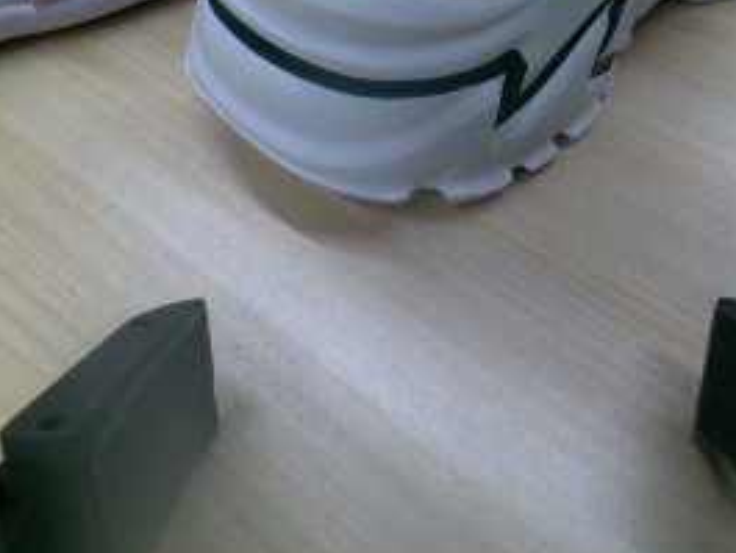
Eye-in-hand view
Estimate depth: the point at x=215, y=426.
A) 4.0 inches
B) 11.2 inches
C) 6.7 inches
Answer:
A
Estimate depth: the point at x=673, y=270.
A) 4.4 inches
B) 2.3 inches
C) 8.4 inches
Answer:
A
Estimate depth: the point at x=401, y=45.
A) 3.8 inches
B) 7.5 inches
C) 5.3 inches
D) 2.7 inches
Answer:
A
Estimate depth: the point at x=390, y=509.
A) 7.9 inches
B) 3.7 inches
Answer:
B
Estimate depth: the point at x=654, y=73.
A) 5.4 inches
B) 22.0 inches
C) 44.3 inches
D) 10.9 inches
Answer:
A
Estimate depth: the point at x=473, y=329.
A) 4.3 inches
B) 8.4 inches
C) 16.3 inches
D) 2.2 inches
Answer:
A
